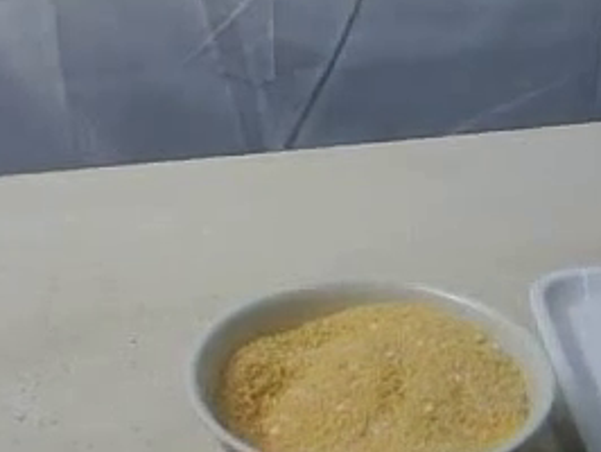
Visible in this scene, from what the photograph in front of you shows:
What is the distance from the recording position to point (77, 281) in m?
0.563

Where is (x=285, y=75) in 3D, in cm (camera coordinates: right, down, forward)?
(-1.1, -11.1, 82.3)

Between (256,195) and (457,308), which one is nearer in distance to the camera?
(457,308)

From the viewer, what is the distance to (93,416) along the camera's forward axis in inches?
18.07

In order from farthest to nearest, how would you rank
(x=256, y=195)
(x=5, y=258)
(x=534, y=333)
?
(x=256, y=195), (x=5, y=258), (x=534, y=333)

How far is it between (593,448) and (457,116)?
18.25 inches

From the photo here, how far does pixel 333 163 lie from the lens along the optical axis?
68.6 centimetres

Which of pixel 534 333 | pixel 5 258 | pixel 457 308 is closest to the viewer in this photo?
pixel 457 308

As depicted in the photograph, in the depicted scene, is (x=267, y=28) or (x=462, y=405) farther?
(x=267, y=28)

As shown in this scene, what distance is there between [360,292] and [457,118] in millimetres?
433

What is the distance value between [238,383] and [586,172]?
33.0 centimetres

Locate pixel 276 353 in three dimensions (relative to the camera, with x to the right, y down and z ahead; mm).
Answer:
(-9, 49, 428)

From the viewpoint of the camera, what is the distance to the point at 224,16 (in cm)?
79.7

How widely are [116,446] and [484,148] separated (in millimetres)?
350

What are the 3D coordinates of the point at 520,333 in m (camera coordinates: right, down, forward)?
(0.080, 0.039, 0.413)

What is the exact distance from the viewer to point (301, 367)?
42.2cm

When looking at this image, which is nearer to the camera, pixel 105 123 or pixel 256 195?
pixel 256 195

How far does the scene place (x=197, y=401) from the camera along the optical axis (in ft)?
1.226

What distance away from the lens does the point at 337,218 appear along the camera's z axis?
2.027 feet

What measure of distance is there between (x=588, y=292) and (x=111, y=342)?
22.4 centimetres

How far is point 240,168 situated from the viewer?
2.240ft

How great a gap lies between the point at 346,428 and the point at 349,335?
0.189 ft

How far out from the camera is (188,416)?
0.458 m
